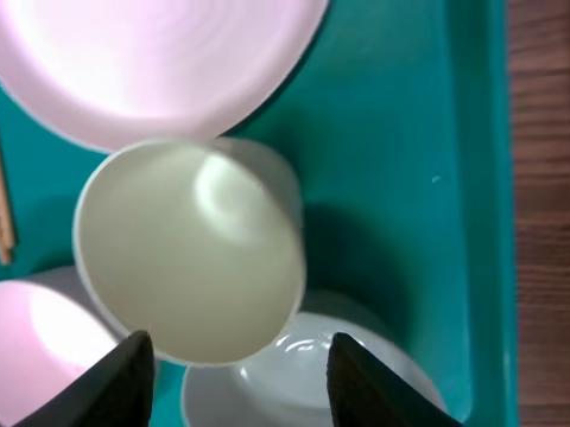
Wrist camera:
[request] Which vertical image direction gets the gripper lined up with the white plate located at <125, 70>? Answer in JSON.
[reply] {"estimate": "up"}
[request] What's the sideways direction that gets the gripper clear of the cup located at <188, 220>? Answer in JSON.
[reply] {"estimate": "right"}
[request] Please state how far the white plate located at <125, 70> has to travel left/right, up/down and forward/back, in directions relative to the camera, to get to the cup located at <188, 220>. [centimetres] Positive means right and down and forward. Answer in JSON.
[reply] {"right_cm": 3.3, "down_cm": 7.5, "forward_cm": -0.7}
